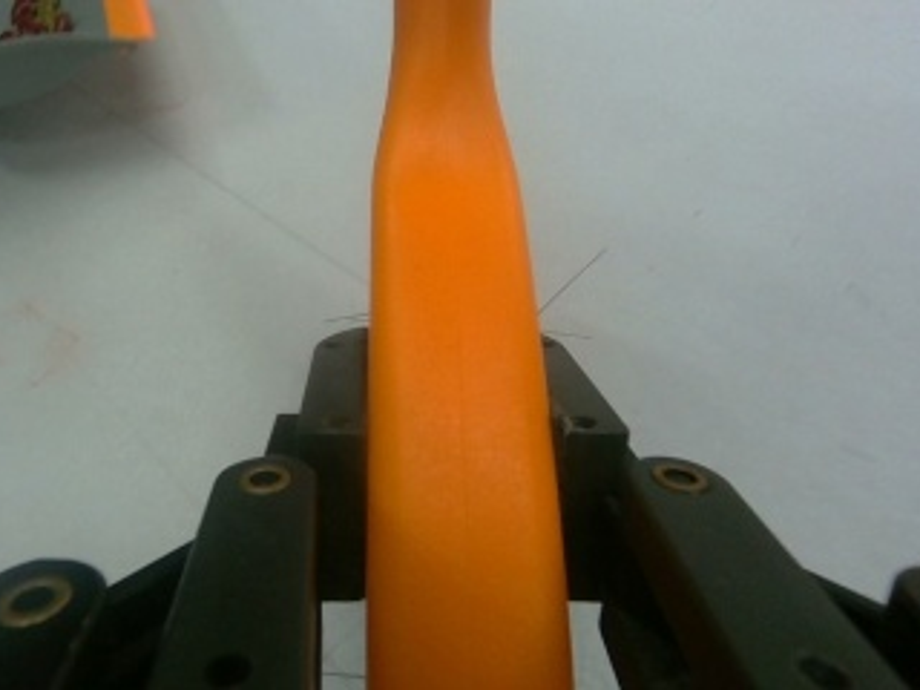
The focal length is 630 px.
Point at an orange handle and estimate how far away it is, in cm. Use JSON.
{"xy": [467, 570], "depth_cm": 7.0}
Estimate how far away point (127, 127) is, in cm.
30.8
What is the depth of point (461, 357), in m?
0.080
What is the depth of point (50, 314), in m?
0.247
